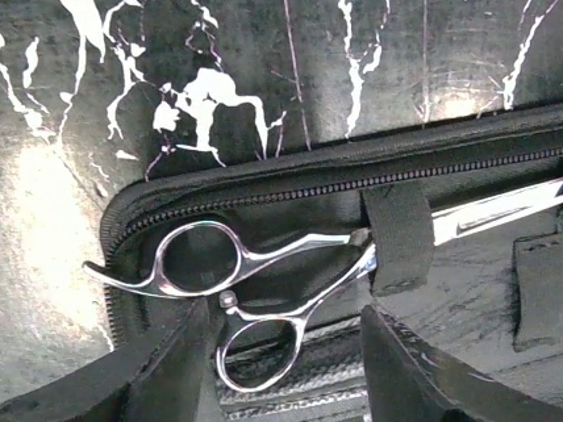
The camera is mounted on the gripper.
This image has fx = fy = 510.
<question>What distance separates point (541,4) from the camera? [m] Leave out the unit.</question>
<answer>0.152</answer>
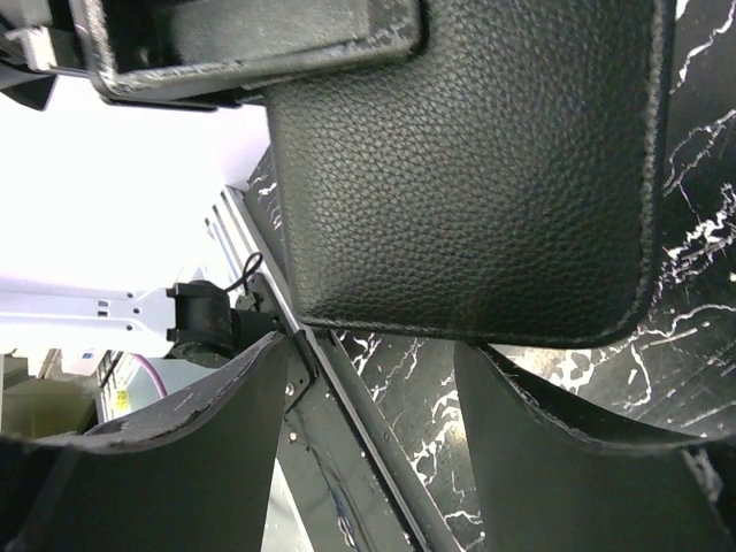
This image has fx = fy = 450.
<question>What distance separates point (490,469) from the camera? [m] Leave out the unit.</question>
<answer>0.102</answer>
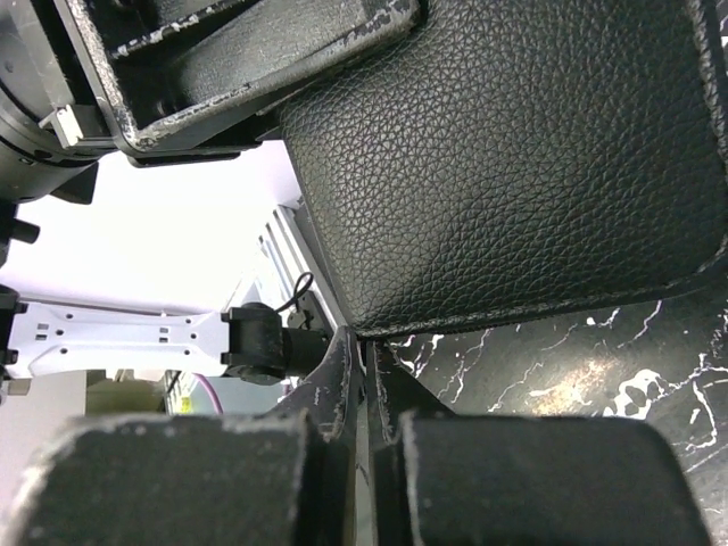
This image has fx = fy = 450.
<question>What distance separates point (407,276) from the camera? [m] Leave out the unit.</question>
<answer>0.115</answer>
